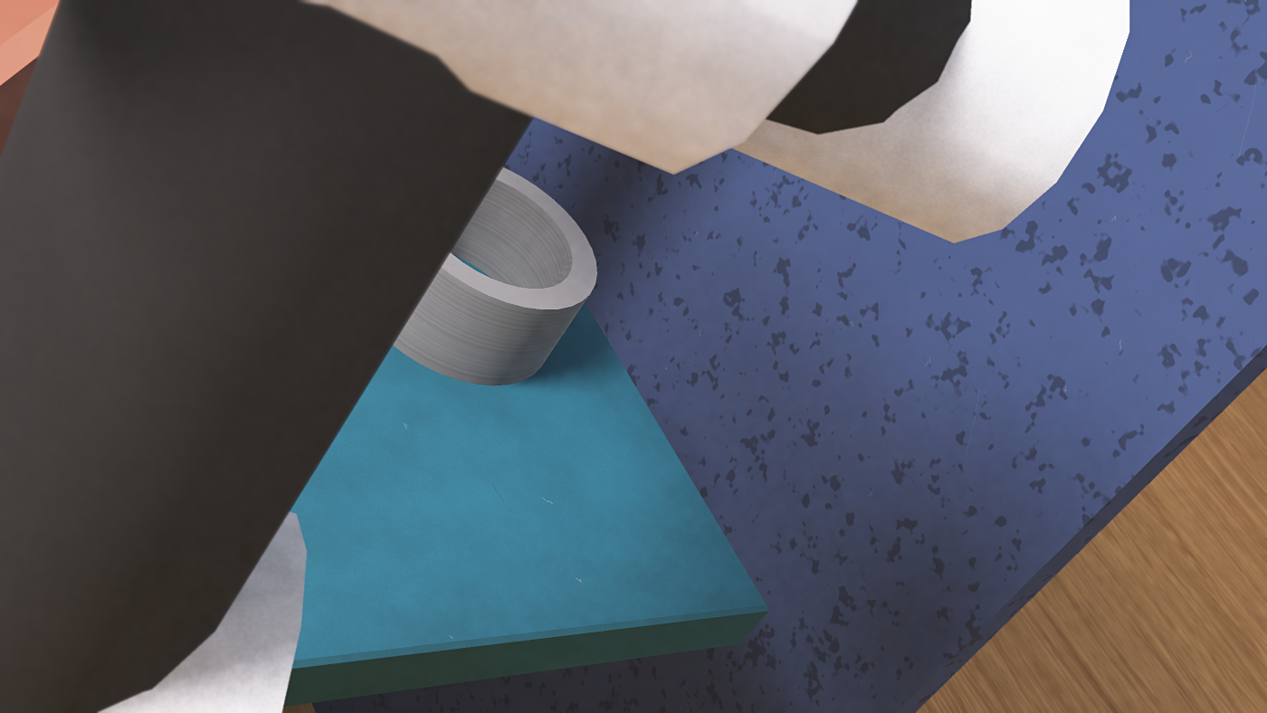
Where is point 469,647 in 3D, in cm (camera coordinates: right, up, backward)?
(-6.1, -10.8, -61.6)

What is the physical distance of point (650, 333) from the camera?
1.029 metres

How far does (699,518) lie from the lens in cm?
73.8

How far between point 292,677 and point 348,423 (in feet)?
0.414

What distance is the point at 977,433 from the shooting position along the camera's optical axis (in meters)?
0.840

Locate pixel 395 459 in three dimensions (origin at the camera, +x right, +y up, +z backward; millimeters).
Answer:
(-95, -41, -665)

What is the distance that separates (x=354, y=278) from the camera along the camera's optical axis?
0.270 metres

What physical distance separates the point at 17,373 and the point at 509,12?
0.120m

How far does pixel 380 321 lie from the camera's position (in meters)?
0.287

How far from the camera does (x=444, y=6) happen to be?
0.222 meters

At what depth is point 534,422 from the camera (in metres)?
0.728

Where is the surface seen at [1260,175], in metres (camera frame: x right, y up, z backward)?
(0.275, 0.080, -0.727)

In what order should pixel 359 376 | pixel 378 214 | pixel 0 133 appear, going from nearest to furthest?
pixel 378 214, pixel 359 376, pixel 0 133

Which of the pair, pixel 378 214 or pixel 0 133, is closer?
pixel 378 214

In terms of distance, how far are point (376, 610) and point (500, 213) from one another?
23.4 centimetres

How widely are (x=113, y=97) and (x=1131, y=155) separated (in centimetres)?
61.3

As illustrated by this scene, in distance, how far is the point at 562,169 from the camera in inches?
43.21

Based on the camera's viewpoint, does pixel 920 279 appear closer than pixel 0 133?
No

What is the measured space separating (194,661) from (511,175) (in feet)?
1.448

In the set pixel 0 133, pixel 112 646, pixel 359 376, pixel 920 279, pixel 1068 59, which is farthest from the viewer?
pixel 920 279

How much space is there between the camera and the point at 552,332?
726 mm

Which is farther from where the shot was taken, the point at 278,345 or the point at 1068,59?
the point at 1068,59

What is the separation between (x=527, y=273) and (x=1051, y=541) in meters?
0.285
